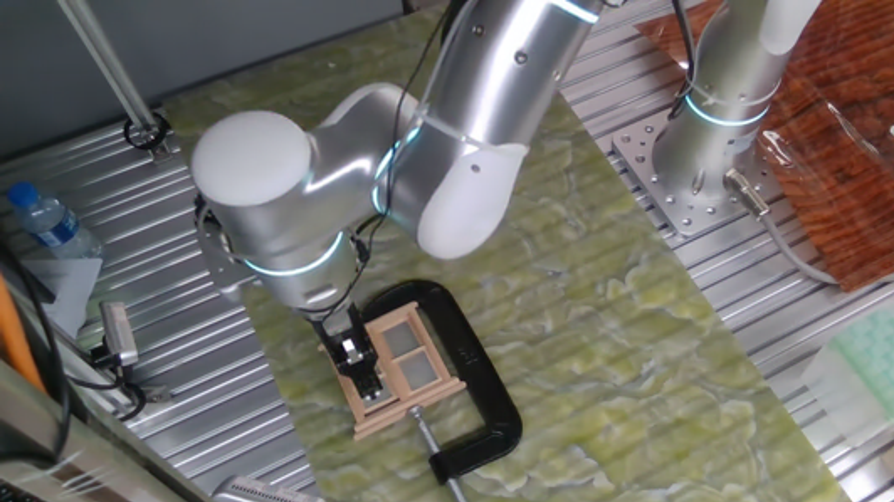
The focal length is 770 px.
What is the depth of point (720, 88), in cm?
103.4
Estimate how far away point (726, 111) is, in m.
1.064
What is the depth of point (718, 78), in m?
1.023
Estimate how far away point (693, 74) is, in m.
1.070
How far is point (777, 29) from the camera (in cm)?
92.1
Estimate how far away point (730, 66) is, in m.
0.999
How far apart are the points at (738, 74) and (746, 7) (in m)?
0.103
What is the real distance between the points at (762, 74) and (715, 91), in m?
0.067
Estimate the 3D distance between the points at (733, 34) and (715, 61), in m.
0.051
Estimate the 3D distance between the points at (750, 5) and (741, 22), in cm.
3.4
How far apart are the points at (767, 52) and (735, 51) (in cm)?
3.9
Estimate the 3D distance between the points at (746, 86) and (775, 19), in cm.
12.5
